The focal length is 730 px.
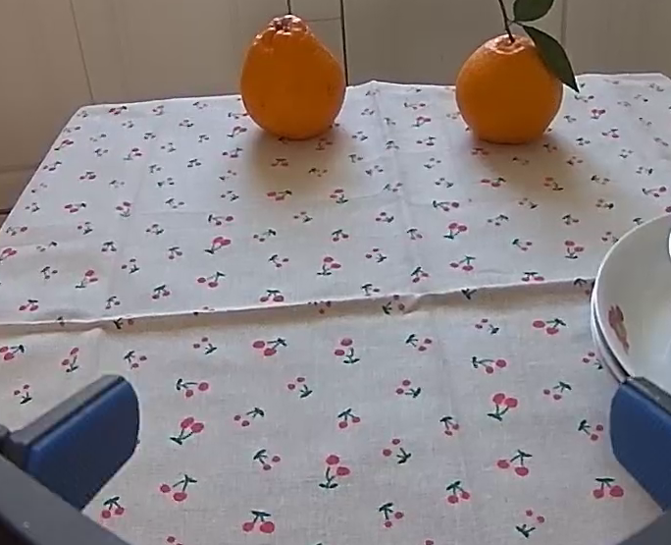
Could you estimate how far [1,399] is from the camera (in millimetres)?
364

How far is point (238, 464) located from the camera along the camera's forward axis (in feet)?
1.073

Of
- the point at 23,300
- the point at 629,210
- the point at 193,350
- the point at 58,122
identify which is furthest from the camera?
the point at 58,122

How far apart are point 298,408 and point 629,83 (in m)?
0.458

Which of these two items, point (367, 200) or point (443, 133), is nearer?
point (367, 200)

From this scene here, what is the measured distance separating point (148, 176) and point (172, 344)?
7.47 inches

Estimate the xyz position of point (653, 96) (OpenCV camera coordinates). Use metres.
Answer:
(0.285, -0.154, 0.598)

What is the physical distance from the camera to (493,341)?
378mm

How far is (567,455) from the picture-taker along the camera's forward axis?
12.41 inches

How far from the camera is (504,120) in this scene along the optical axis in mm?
521

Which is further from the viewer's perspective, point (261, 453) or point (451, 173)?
point (451, 173)

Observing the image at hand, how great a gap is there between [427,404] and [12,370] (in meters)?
0.227

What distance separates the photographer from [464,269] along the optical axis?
430 millimetres

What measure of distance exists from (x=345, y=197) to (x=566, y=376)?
21.0 centimetres

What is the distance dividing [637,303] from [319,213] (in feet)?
0.716

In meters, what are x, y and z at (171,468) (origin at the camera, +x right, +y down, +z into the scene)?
(-0.077, 0.092, 0.327)

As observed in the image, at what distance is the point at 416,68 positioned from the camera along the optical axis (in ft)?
3.981

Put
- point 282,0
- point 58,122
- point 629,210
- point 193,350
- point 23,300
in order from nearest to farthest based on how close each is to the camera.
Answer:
point 193,350 → point 23,300 → point 629,210 → point 282,0 → point 58,122

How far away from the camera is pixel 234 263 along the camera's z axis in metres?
0.447

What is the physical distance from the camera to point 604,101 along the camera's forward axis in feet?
1.952

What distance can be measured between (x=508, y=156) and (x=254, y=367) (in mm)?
266

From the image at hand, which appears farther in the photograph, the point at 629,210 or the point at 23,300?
the point at 629,210

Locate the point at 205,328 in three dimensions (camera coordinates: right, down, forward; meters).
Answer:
(-0.072, 0.032, 0.403)
